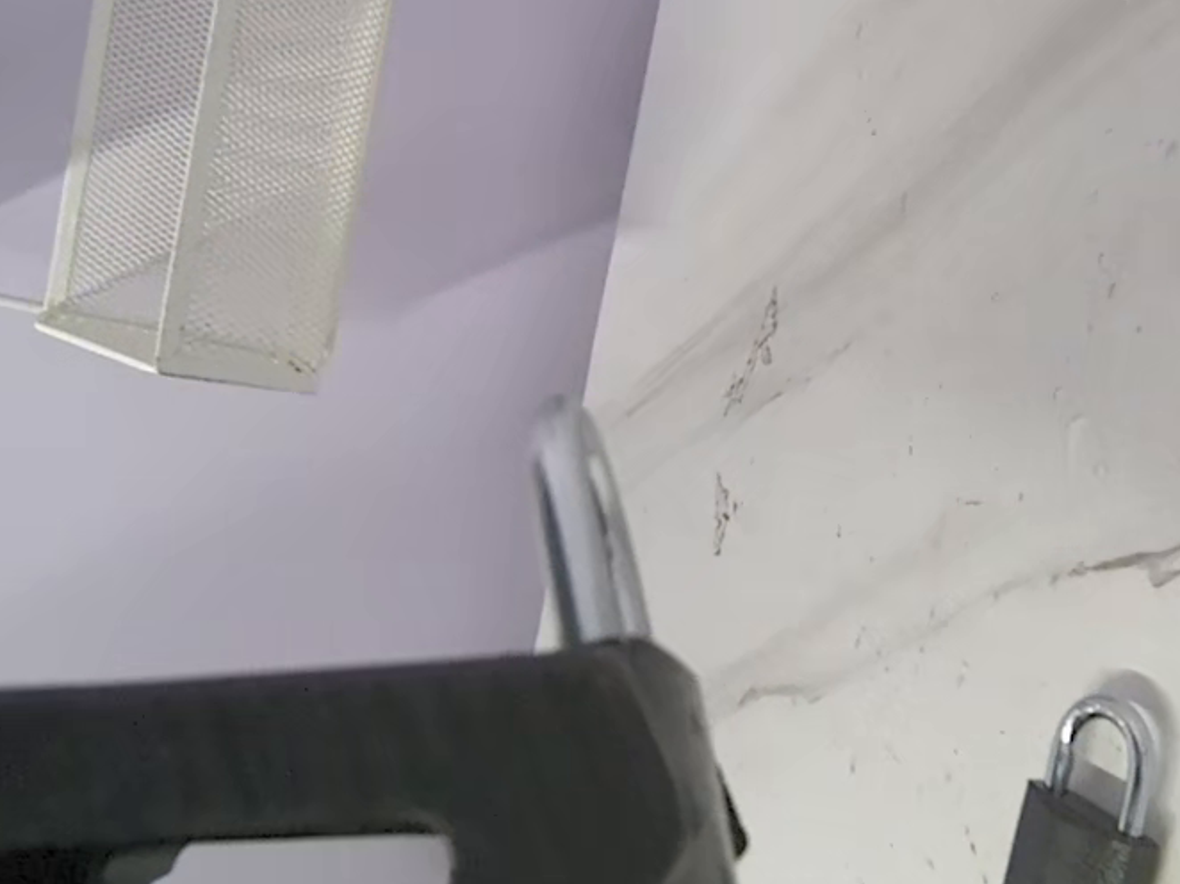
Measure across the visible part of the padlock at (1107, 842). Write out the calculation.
Physical span ~ 2.9 cm
Edge pixels: (1018, 821), (1158, 854)
Span in pixels = sqrt((1158 - 1018)**2 + (854 - 821)**2) = 144 px
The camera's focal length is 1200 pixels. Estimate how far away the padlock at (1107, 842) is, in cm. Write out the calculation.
Depth = focal length * physical span / span in pixels = 1200 * 2.9 / 144 = 24.2 cm
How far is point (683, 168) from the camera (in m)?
0.510
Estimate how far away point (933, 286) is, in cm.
33.3
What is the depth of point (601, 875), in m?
0.079
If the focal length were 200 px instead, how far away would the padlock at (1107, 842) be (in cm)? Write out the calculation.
Depth = focal length * physical span / span in pixels = 200 * 2.9 / 144 = 4.0 cm
